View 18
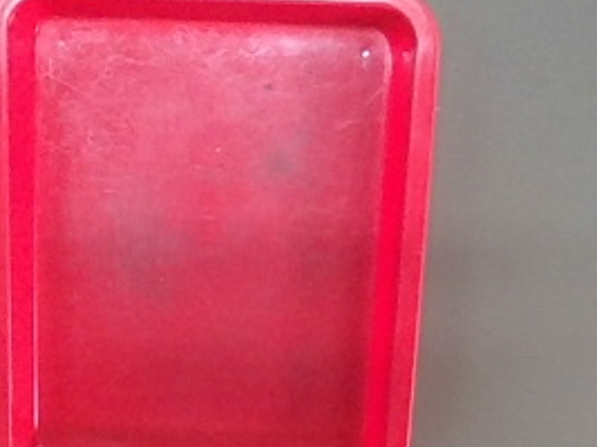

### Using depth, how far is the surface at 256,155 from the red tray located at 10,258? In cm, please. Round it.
The distance is about 16 centimeters.

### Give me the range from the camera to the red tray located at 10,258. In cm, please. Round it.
52 centimeters, roughly.

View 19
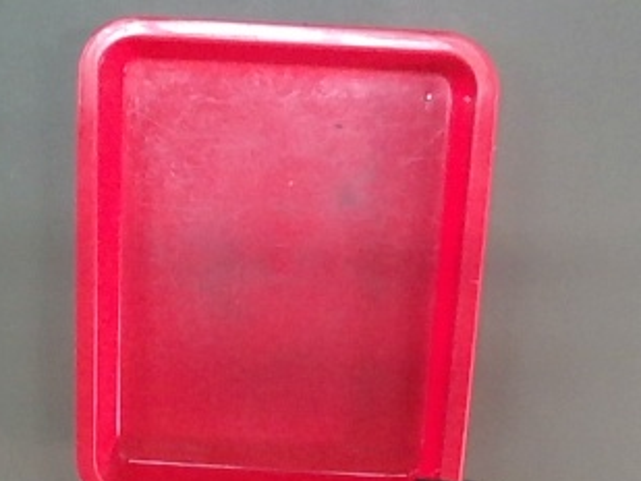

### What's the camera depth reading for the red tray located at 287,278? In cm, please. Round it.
The red tray located at 287,278 sits about 55 centimeters away.

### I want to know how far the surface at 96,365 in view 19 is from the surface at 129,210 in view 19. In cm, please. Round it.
My estimate is 11 centimeters.

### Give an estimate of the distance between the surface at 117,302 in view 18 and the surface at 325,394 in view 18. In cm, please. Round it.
15 centimeters

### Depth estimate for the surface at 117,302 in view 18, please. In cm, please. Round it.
55 centimeters, roughly.

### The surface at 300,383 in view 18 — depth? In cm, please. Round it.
The surface at 300,383 in view 18 sits about 57 centimeters away.

